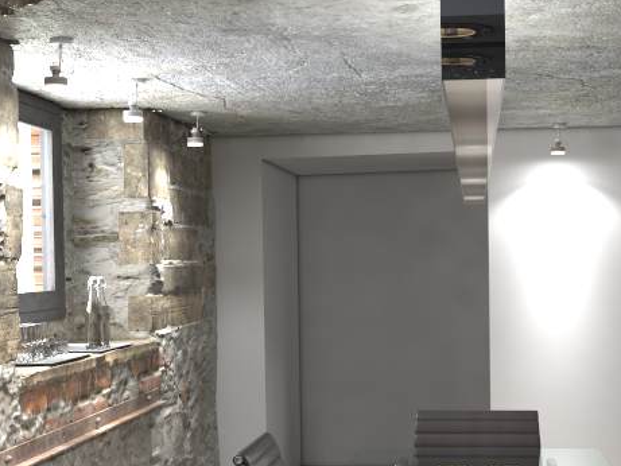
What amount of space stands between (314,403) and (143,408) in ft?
10.2

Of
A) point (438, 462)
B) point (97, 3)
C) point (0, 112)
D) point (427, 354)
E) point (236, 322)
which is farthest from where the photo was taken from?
point (427, 354)

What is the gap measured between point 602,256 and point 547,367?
27.2 inches

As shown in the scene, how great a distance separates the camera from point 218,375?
6915mm

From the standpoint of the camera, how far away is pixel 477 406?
8054 mm

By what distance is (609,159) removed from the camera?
664 centimetres

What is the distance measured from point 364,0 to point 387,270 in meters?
4.89

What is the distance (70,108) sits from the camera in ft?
18.5

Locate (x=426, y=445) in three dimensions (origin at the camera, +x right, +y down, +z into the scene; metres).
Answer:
(0.45, 0.82, 4.55)

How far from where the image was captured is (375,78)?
480cm

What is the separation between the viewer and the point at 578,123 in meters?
6.46

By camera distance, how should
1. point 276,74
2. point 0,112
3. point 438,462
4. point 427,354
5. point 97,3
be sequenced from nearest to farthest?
point 97,3
point 0,112
point 438,462
point 276,74
point 427,354

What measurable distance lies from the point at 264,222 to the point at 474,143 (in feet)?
16.1

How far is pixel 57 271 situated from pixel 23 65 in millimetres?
1242

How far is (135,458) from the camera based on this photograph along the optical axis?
5.23 meters

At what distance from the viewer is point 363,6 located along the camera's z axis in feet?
11.3

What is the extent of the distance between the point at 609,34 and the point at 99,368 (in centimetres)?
232

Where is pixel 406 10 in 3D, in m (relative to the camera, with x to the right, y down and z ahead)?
(0.28, -0.65, 3.51)

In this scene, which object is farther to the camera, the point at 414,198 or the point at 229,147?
the point at 414,198

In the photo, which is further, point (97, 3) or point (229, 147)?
point (229, 147)

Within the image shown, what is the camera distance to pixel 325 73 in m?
4.67

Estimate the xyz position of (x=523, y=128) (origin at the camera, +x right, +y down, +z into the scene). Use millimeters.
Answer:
(1196, -585, 6705)
